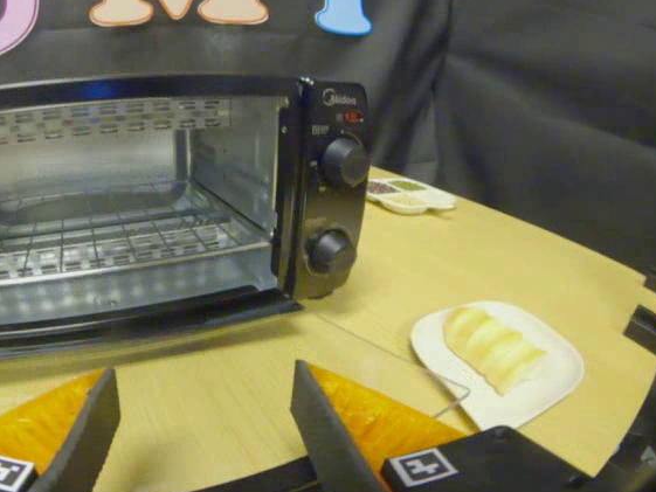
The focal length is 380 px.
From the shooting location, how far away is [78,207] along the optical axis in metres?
0.333

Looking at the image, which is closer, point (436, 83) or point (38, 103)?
point (38, 103)

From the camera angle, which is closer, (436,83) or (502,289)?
(502,289)

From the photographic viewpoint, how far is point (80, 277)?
222 mm

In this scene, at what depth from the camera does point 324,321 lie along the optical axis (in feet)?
1.044

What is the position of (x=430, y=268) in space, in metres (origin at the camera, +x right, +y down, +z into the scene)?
(0.119, 0.029, 0.428)

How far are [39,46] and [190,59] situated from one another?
293mm

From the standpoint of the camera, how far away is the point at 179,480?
0.160 metres

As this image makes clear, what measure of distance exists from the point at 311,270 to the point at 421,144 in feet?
2.936

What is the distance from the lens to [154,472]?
161 millimetres

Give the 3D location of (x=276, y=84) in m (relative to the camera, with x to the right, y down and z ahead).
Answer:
(-0.026, -0.112, 0.213)

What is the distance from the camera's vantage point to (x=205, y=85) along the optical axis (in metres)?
0.181

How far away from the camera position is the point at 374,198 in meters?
0.607

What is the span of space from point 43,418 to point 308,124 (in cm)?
22.9

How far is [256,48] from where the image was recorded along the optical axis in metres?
0.673

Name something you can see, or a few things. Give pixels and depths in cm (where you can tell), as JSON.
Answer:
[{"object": "black toaster oven", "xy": [98, 210], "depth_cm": 34.8}, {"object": "white plate", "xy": [550, 386]}]

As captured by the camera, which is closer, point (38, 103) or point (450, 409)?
point (38, 103)

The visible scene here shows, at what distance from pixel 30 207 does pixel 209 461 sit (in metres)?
0.322
